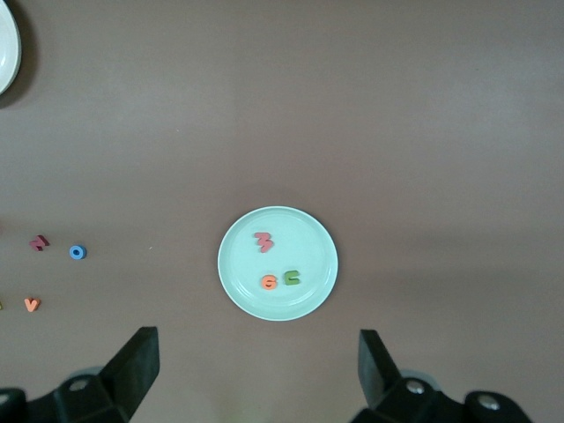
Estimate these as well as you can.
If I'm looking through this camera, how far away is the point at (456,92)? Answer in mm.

About 525 mm

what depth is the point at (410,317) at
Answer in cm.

About 59.3 cm

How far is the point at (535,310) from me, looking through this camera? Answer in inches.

About 22.8 in

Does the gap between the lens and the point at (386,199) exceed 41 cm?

Yes

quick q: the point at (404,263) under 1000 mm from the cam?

Yes

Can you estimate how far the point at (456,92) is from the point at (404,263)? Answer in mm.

About 286 mm

